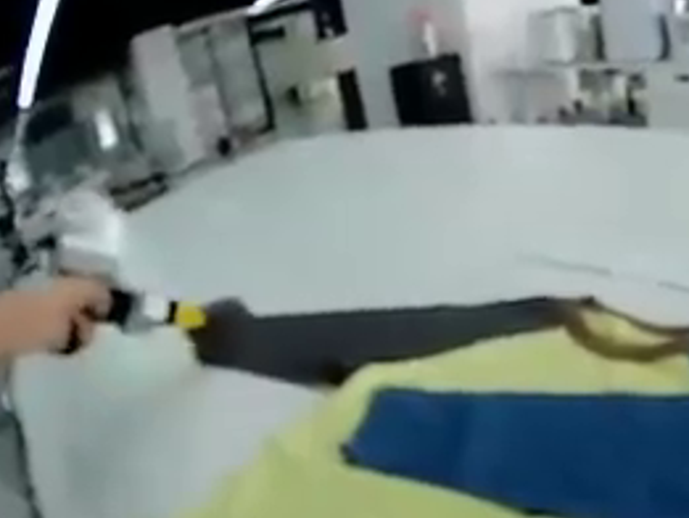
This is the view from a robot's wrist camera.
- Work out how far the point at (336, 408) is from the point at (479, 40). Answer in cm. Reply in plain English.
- A string stretched from the point at (336, 408) to the point at (479, 40) would measure 265.8 cm.
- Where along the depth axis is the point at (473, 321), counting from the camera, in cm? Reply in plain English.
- From the lens, the point at (473, 321) is about 50.9 cm away.
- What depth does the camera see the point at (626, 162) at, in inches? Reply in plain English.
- From the viewpoint of this photo, the point at (626, 162) is 33.0 in away.
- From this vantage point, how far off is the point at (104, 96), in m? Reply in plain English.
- Measured from the camera, the point at (104, 96) is 5.325 m away.
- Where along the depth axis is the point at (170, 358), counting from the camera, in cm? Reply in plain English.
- The point at (170, 358) has a depth from the camera of 65.8 cm.
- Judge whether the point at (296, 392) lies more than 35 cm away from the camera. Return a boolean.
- true
